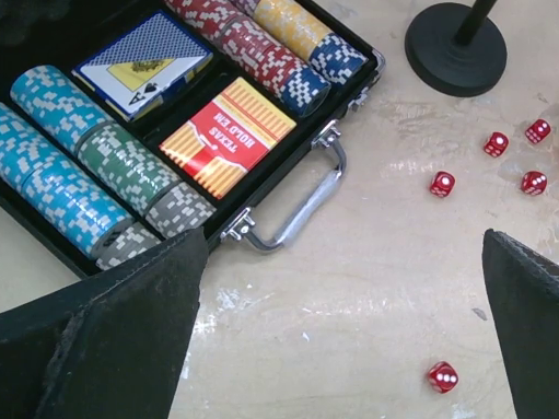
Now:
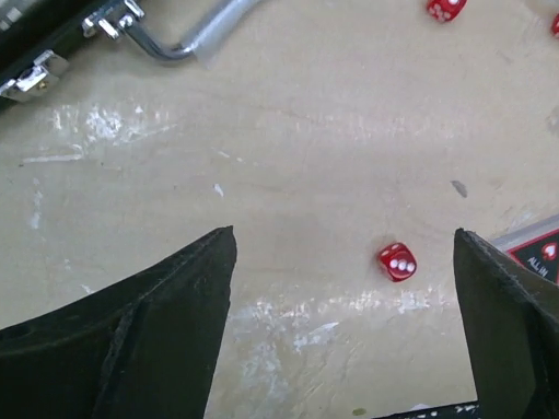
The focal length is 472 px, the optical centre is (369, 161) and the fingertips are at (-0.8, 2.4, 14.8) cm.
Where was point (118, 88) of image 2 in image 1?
[235, 273]
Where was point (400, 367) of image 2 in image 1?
out of view
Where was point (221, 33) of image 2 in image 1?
[298, 228]
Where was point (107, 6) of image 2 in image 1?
[234, 222]
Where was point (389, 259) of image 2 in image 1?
[436, 373]
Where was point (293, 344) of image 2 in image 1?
out of view
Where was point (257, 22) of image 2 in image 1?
[319, 217]
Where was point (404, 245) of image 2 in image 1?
[446, 362]
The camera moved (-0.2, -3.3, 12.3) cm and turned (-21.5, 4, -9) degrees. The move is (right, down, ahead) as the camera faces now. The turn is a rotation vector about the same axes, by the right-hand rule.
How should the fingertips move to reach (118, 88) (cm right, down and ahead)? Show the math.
In image 1: (235, 273)
Lens distortion: small
With the camera's turn undone = (235, 273) rotated by (21.5, -4, 9) degrees = (198, 69)
Parallax in x = 198 - 118 = 80 px
Pixels from centre = 198 - 369 = -171 px
Depth = (focal length * move right - pixels from centre * move ahead) / parallax = (472 * (-0.2) - (-171) * 12.3) / 80 = (-94.4 - (-2103.3)) / 80 = 2008.9 / 80 = 25.1 cm
Right of the camera ≈ -13.5 cm
Down from the camera ≈ -4.0 cm
From the fingertips = (right, down, depth) - fingertips = (-13.5, -4.0, 25.1) - (-0.8, 2.4, 14.8) = (-12.7, -6.4, 10.3) cm
Between the fingers? no
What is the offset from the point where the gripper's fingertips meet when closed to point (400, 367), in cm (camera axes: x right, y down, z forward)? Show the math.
In image 1: out of view, so can't triangulate
Depth by eye ≈ 29.3 cm
Right of the camera = (x - centre x) * depth / focal length = (400 - 369) * 29.3 / 472 = 1.9 cm
Down from the camera = (y - centre y) * depth / focal length = (367 - 161) * 29.3 / 472 = 12.8 cm
From the fingertips = (right, down, depth) - fingertips = (1.9, 12.8, 29.3) - (-0.8, 2.4, 14.8) = (2.7, 10.4, 14.5) cm
Between the fingers? no
